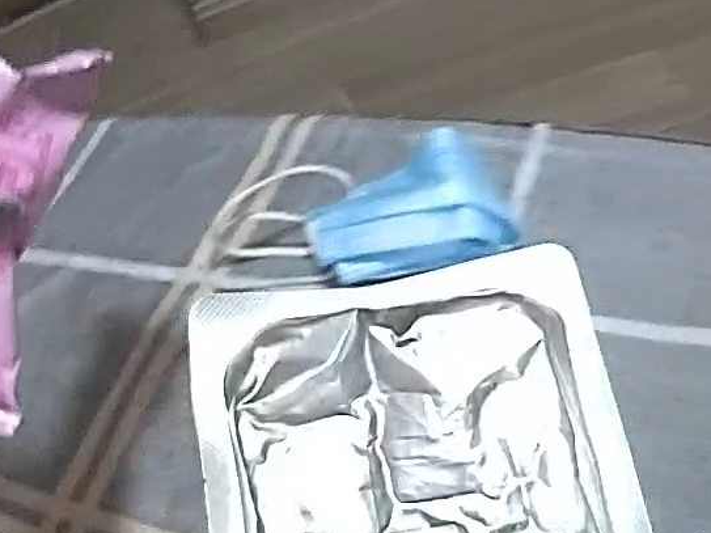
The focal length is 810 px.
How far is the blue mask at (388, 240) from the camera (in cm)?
30.9
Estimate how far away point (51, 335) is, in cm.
33.1
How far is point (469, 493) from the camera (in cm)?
11.8
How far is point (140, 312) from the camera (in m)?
0.332
